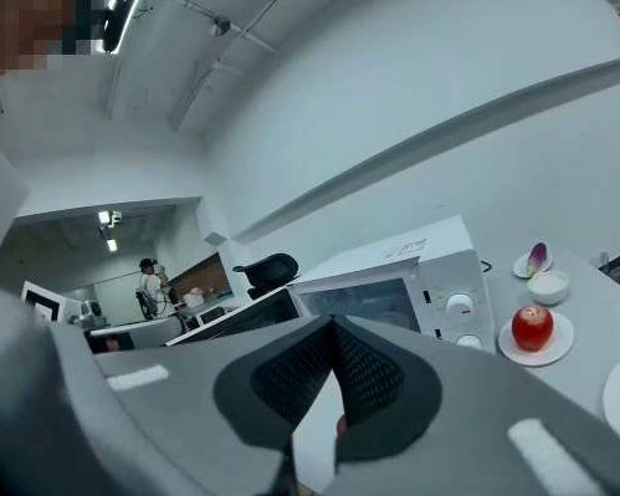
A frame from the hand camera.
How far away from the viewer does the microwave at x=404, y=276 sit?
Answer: Somewhere near 11.4in.
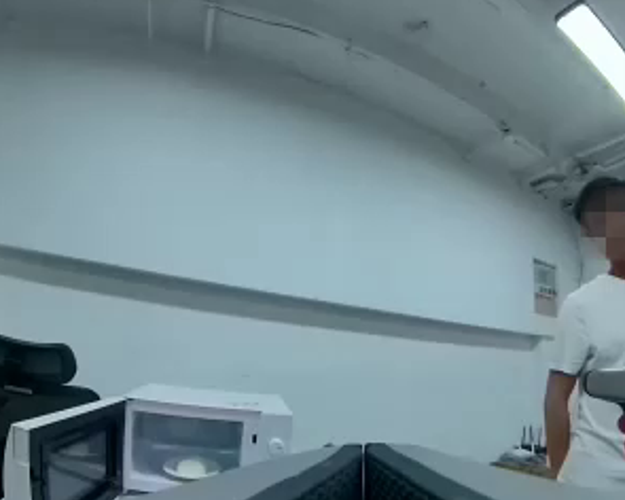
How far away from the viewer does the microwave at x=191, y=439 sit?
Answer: Somewhere near 36.0in.
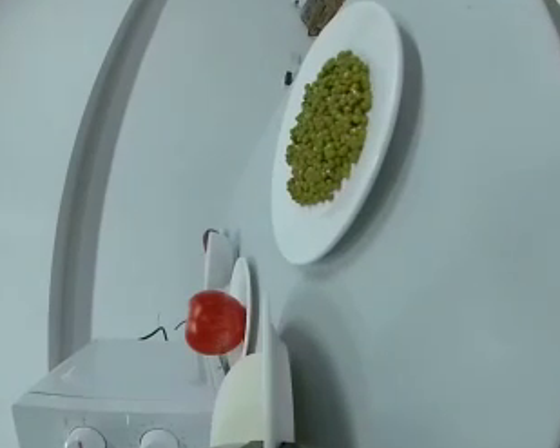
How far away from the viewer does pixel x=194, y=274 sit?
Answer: Somewhere near 52.7in.
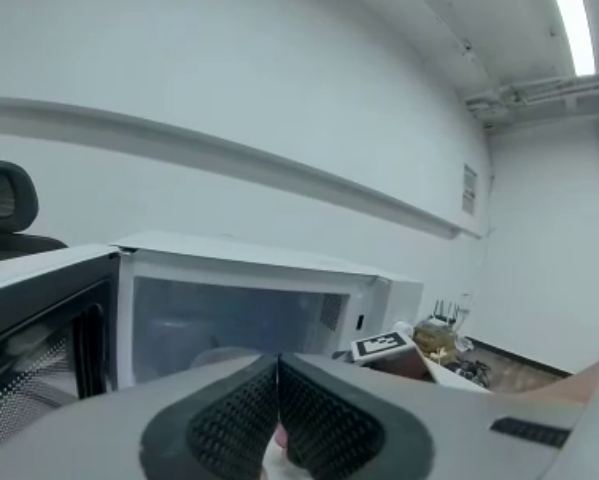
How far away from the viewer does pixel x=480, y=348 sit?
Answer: Somewhere near 103.7in.
